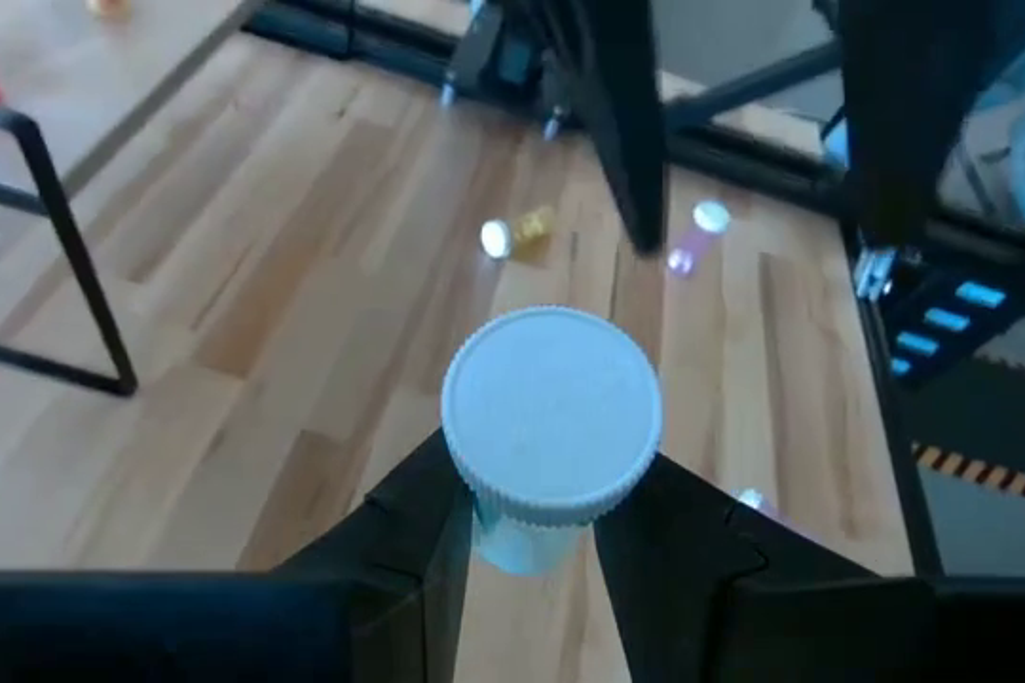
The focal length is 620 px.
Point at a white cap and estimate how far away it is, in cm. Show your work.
Location: (551, 437)
Endpoints: (443, 416), (661, 416)
Span in the image = 661 - 443 = 218 px
Actual span ~ 2.7 cm
Distance from the camera = focal length * actual span / span in the image = 620 * 2.7 / 218 = 7.7 cm
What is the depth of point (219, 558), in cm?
31.5
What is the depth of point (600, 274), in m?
0.50
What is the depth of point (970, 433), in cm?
157.5
